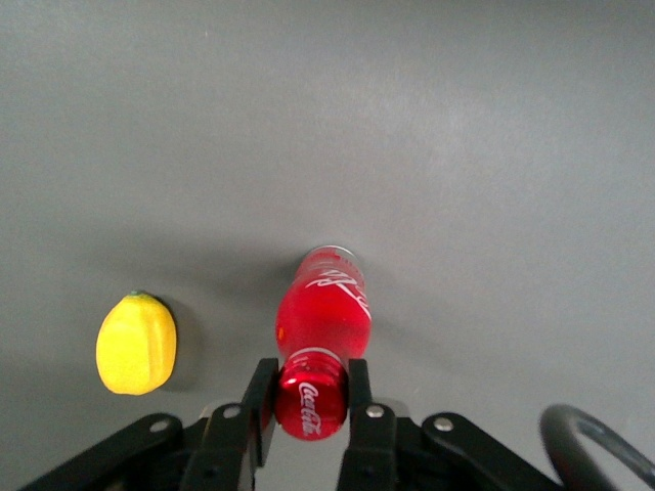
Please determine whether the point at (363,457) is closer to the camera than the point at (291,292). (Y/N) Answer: Y
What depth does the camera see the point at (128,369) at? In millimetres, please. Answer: 282
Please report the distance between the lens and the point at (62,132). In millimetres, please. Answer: 291
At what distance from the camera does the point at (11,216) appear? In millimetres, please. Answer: 302
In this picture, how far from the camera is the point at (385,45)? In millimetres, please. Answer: 283
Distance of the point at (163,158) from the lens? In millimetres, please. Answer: 295
